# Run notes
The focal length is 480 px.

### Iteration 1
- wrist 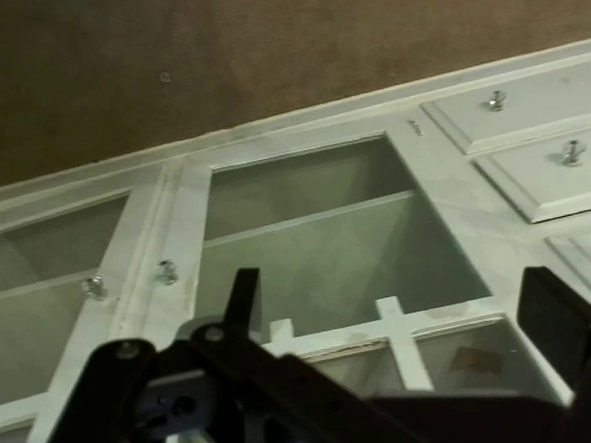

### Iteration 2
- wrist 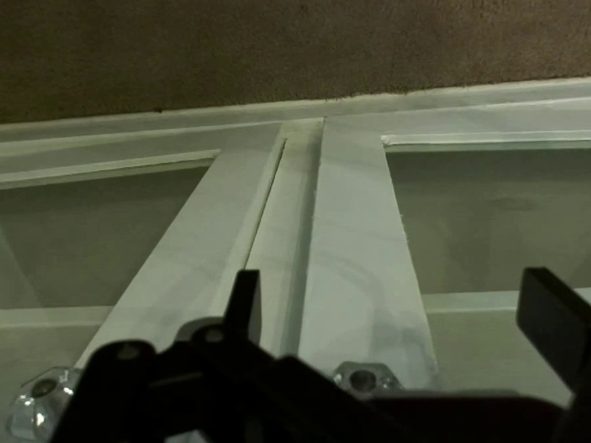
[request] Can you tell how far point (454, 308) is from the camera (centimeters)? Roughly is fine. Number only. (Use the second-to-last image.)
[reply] 59
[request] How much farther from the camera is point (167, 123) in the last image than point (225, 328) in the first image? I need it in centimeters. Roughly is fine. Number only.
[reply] 50
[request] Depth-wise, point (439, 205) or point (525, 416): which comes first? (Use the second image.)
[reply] point (525, 416)
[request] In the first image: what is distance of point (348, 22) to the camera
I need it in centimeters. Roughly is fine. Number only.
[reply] 104
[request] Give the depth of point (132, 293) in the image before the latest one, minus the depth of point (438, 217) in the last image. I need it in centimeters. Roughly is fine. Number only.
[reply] 11
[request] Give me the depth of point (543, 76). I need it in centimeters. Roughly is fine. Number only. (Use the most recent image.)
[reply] 60
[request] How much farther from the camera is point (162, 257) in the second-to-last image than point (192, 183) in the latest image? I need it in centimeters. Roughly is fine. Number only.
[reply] 20
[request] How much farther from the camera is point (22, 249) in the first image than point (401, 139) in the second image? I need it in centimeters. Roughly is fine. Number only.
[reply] 65
